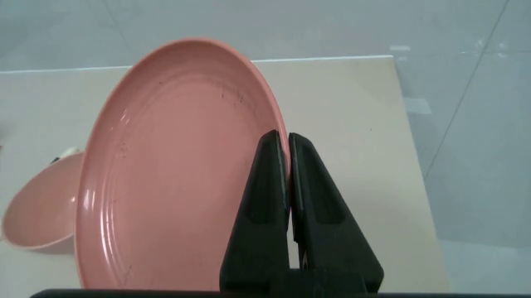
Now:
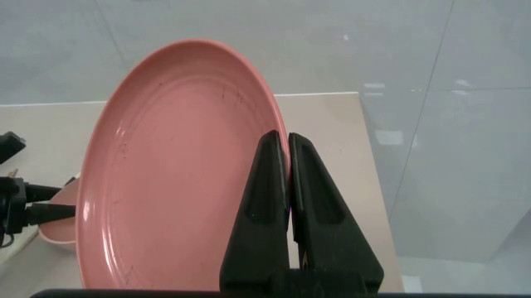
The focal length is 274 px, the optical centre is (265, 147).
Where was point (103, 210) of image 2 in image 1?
moved
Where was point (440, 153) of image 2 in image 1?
[487, 129]
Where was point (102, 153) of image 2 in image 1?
moved
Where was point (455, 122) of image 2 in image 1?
[514, 92]
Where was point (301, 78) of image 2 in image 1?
[325, 37]
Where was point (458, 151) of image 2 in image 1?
[511, 127]
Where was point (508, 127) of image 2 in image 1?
out of view
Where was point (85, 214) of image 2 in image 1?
moved
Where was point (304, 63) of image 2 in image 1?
[329, 18]
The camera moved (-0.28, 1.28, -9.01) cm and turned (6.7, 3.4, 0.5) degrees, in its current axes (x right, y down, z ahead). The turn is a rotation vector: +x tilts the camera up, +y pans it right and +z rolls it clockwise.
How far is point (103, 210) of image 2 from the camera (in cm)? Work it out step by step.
In image 1: it moved, so can't triangulate
Depth by eye: about 19.0 cm
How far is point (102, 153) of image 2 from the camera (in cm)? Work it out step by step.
In image 1: it moved, so can't triangulate
Depth by eye: about 19.8 cm
